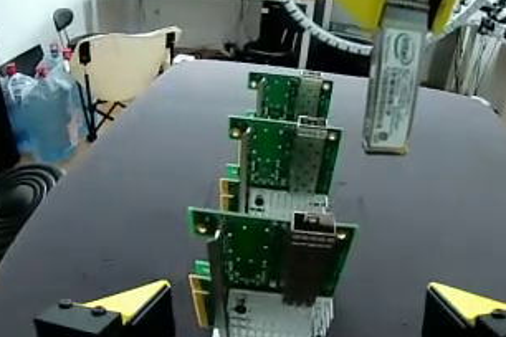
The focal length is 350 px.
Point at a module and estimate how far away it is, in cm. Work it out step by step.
Position in the image: (265, 284)
Edge pixels: (190, 219), (336, 219)
Size in the image = 336 - 190 = 146 px
Actual size: about 5.7 cm
Depth = focal length * actual size / size in the image = 350 * 5.7 / 146 = 13.7 cm
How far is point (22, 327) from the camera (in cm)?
18.8
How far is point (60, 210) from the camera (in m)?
0.303
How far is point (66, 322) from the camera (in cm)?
6.1
